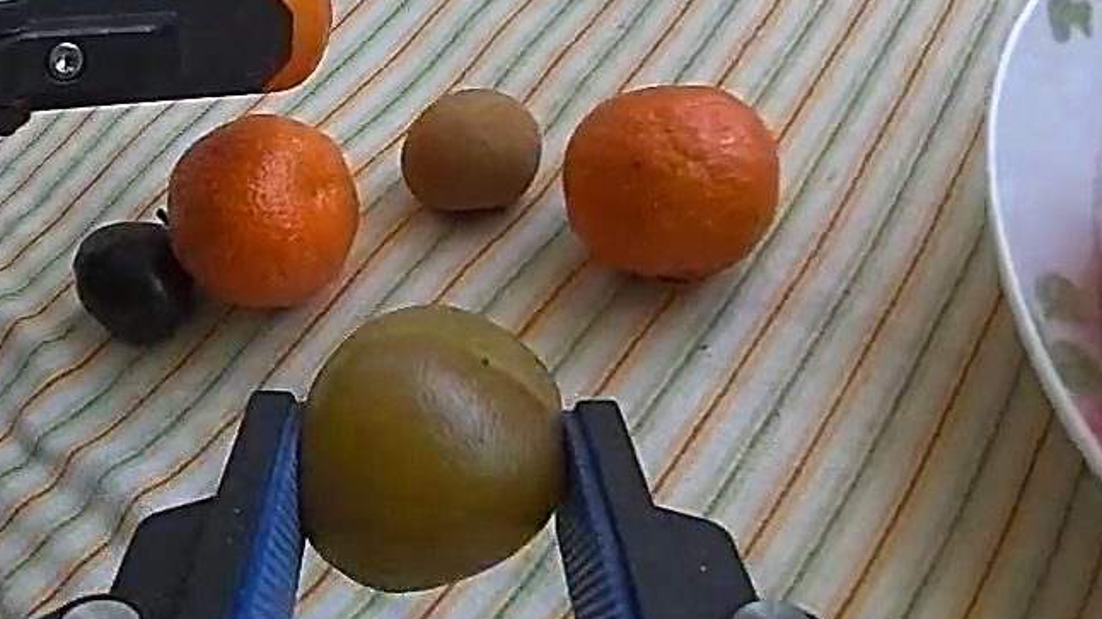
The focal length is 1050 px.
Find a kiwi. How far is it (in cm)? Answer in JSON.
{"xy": [473, 150], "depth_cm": 20.2}
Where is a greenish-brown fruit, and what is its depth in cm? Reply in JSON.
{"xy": [434, 444], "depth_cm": 10.5}
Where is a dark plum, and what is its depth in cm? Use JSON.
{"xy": [132, 282], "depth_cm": 19.9}
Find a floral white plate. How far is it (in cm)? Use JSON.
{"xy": [1061, 111], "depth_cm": 16.6}
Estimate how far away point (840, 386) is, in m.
0.17
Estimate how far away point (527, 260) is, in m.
0.20
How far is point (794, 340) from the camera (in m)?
0.18
